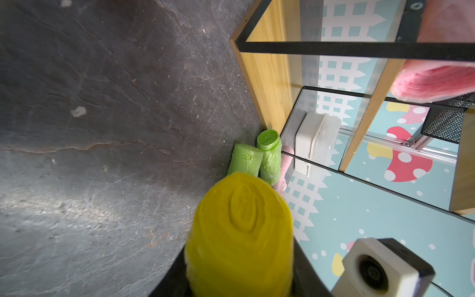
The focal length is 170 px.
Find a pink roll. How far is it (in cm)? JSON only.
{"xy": [428, 81], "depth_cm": 15.3}
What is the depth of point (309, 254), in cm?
68.7
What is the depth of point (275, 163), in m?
0.36
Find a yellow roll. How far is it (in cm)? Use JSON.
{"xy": [240, 240], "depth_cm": 6.4}
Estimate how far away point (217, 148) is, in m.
0.25
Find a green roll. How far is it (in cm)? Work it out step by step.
Pixel: (246, 158)
Endpoints: (231, 158), (259, 166)
Apparent span = sqrt((259 - 231)**2 + (166 - 158)**2) = 29 px
Physical span ~ 4.9 cm
Distance = focal length * physical span / apparent span = 170 * 4.9 / 29 = 28.7 cm
